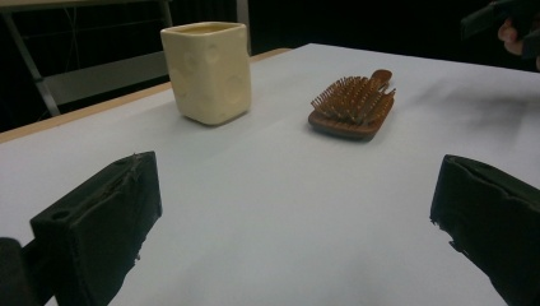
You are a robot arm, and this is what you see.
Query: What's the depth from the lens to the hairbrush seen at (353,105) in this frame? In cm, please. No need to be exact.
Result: 32 cm
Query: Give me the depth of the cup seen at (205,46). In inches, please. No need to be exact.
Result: 11 in
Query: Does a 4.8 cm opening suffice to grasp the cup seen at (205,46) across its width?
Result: Nope
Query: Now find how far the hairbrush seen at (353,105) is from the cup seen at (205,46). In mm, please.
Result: 176 mm
